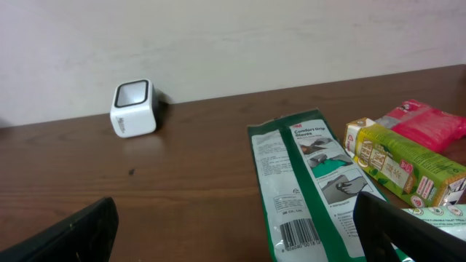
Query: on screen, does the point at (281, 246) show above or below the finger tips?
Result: below
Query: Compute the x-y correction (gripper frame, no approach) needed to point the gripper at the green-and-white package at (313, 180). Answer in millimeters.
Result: right 106 mm, down 116 mm
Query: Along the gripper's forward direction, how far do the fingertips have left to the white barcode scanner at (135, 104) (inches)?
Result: 15.5 in
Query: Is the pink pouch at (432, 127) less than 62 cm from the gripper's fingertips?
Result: yes
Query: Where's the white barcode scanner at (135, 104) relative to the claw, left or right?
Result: left
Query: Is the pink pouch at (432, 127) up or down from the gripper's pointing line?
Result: down
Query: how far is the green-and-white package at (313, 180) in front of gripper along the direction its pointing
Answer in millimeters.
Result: 181 mm
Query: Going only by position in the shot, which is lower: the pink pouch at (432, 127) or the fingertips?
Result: the fingertips
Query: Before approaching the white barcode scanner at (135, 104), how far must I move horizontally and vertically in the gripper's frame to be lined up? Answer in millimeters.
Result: left 201 mm, down 83 mm
